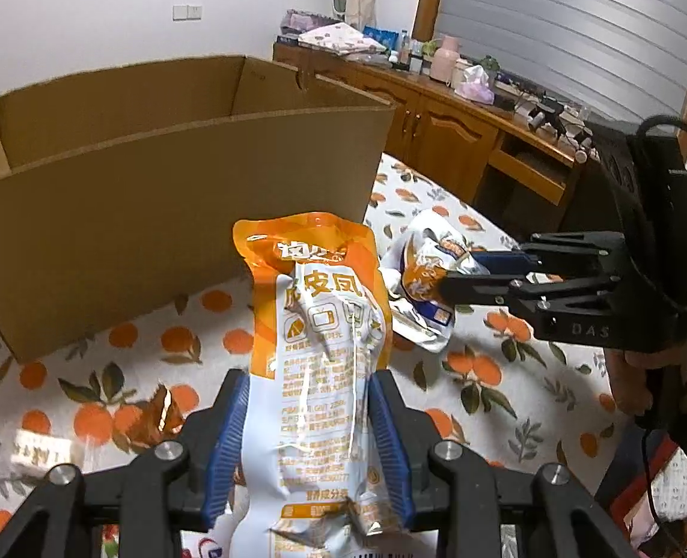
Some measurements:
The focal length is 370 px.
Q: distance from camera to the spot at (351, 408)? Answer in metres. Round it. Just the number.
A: 0.11
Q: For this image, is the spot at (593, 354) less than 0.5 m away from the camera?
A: yes
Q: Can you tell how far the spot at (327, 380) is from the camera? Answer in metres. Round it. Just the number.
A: 0.12
